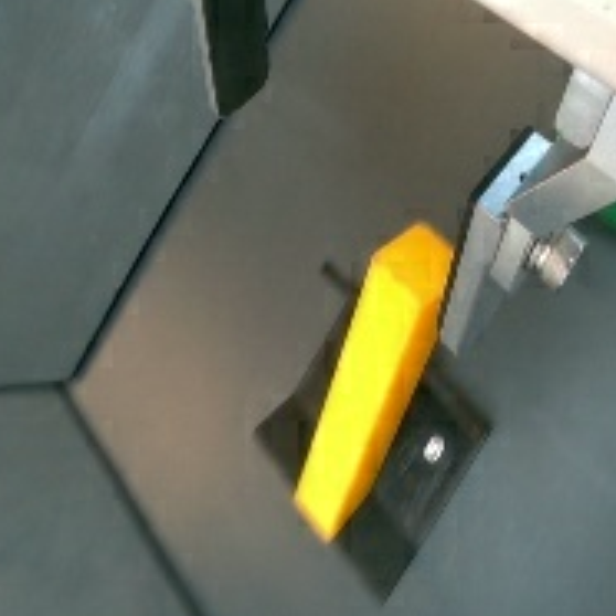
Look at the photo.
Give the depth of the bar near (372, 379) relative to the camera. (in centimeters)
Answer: 26.5
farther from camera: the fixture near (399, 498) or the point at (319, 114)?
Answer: point at (319, 114)
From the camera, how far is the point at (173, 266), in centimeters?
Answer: 44.7
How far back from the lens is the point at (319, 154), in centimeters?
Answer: 40.9
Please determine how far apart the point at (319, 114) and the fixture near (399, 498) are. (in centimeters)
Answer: 22.8
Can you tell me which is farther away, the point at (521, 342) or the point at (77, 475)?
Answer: point at (77, 475)
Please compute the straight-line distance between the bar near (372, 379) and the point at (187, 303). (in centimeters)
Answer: 22.2
